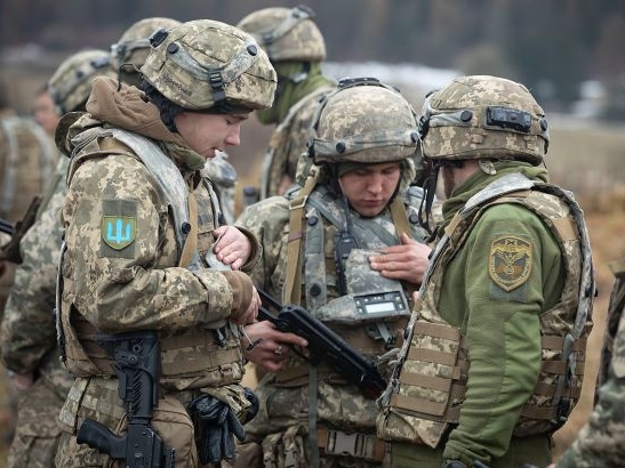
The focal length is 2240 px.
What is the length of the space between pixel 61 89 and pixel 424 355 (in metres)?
6.41

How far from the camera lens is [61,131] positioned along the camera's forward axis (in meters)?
10.6

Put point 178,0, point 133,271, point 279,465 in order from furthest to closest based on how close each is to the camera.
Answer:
point 178,0, point 279,465, point 133,271

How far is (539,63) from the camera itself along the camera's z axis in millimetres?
51768

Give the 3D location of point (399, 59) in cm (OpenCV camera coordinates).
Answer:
(210, -422, 5433)

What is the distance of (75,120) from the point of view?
1057 cm

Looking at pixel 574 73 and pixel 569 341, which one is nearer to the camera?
pixel 569 341

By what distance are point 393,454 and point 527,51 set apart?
140ft

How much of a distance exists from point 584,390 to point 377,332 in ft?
30.5

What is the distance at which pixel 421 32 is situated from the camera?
54791 millimetres

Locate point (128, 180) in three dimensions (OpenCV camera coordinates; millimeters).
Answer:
(-731, -211, 8921)

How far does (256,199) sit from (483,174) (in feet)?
21.5

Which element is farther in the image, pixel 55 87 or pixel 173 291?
pixel 55 87

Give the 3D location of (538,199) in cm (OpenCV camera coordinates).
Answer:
(91, -14, 898)

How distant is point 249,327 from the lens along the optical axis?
36.6ft

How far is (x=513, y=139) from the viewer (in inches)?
369

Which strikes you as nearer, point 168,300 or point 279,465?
point 168,300

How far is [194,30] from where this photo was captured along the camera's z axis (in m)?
9.58

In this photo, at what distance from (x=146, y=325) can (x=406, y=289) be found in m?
2.64

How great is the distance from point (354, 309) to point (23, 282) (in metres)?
2.20

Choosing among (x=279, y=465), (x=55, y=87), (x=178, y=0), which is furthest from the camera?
(x=178, y=0)

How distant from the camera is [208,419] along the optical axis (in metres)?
9.41

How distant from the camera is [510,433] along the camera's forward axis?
857 centimetres
